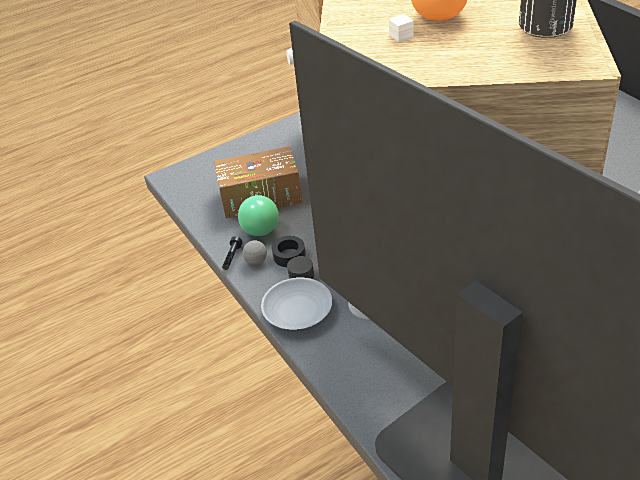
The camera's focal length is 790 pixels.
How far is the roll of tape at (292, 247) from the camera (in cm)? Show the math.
Actual span ~ 5.2 cm
Edge pixels: (273, 257), (303, 242)
Apparent span = sqrt((303 - 273)**2 + (257 - 242)**2) = 34 px
Distance from the camera = focal length * actual span / apparent span = 790 * 5.2 / 34 = 120.8 cm
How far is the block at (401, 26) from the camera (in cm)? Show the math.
Actual span ~ 3.1 cm
Edge pixels: (401, 15), (401, 40)
Apparent span = 40 - 15 = 25 px
Distance from the camera = focal length * actual span / apparent span = 790 * 3.1 / 25 = 98.0 cm
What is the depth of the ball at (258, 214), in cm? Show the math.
Actual span ~ 6.2 cm
Edge pixels: (244, 229), (272, 201)
Apparent span = sqrt((272 - 244)**2 + (229 - 201)**2) = 40 px
Distance from the camera = focal length * actual span / apparent span = 790 * 6.2 / 40 = 122.5 cm
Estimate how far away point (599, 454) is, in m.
0.708
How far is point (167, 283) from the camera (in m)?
2.534
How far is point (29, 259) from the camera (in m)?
2.680
